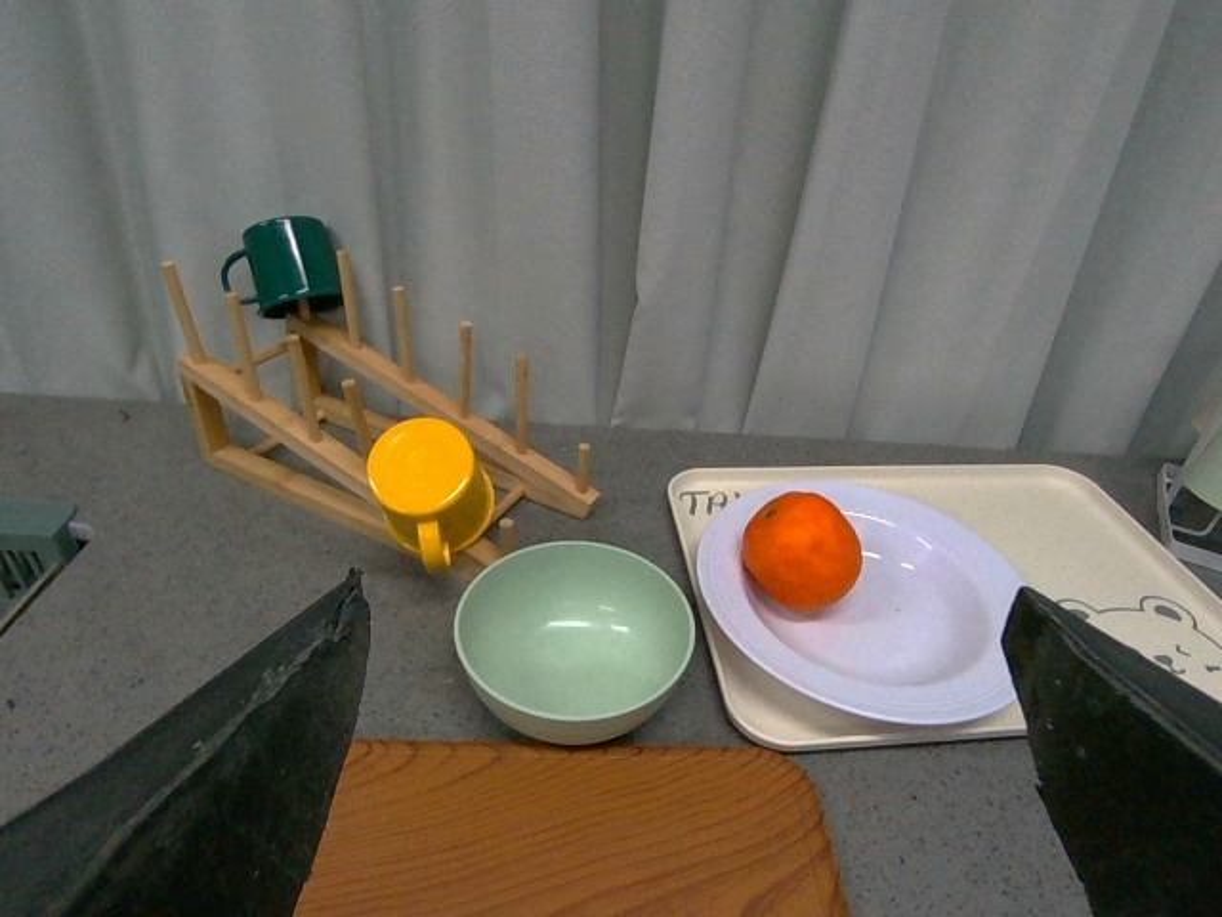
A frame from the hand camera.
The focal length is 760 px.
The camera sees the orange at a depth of 48.1 cm.
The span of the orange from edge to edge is 7.7 cm.
